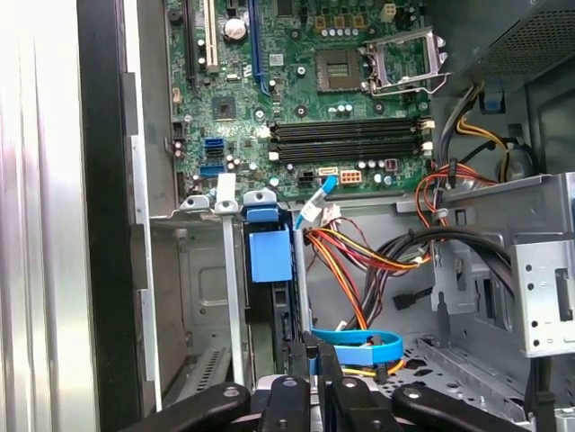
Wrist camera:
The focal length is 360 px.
depth of the spot at pixel [309, 242] = 30.0 cm.
the spot at pixel [328, 395]–the spot at pixel [278, 371] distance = 8.2 cm.
distance from camera to the spot at pixel [278, 371] = 18.9 cm.
distance from camera to the spot at pixel [328, 395] = 11.3 cm.
deeper of the spot at pixel [519, 275] and the spot at pixel [357, 55] = The spot at pixel [357, 55].
